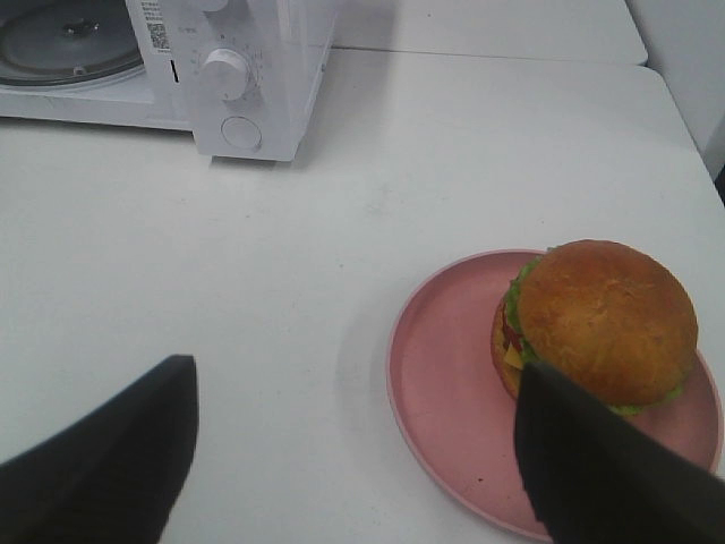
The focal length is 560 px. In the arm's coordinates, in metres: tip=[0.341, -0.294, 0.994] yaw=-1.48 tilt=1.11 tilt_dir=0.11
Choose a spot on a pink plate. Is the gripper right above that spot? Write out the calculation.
Pink plate: pixel (442, 375)
Spot straight below the gripper: below the picture
Gap right in the picture ≈ 0.053 m
Gap up in the picture ≈ 0.146 m
Picture right, in the arm's axes = (cos(yaw), sin(yaw)) = (cos(-1.48), sin(-1.48)) = (0.091, -0.996)
Picture up, in the arm's axes = (-sin(yaw), cos(yaw)) = (0.996, 0.091)
Move = gap right × picture right + gap up × picture up = 0.053 × (0.091, -0.996) + 0.146 × (0.996, 0.091) = (0.150, -0.040) m
Goal = tip + move = (0.341, -0.294) + (0.150, -0.040) = (0.491, -0.334) m
Distance to move = √(0.150² + (-0.040)²) = 0.155 m
Lined up (within 0.02 m)? 0.155 ≥ 0.02, so no
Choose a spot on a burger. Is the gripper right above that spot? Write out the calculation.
Burger: pixel (599, 323)
Spot straight below the gripper: below the picture
Gap right in the picture ≈ 0.122 m
Gap up in the picture ≈ 0.113 m
Picture right, in the arm's axes = (cos(yaw), sin(yaw)) = (cos(-1.48), sin(-1.48)) = (0.091, -0.996)
Picture up, in the arm's axes = (-sin(yaw), cos(yaw)) = (0.996, 0.091)
Move = gap right × picture right + gap up × picture up = 0.122 × (0.091, -0.996) + 0.113 × (0.996, 0.091) = (0.124, -0.111) m
Goal = tip + move = (0.341, -0.294) + (0.124, -0.111) = (0.465, -0.405) m
Distance to move = √(0.124² + (-0.111)²) = 0.166 m
Lined up (within 0.02 m)? 0.166 ≥ 0.02, so no
